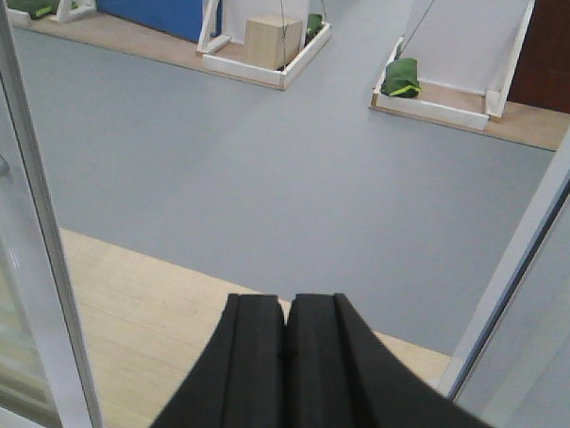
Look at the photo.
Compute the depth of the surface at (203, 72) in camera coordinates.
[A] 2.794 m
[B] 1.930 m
[A]
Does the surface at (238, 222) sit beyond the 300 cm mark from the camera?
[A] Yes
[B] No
[B]
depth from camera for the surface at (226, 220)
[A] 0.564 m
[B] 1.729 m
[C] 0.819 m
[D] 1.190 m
[B]
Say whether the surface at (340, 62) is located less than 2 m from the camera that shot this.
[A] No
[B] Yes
[A]
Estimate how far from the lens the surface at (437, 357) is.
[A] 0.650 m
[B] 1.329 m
[B]
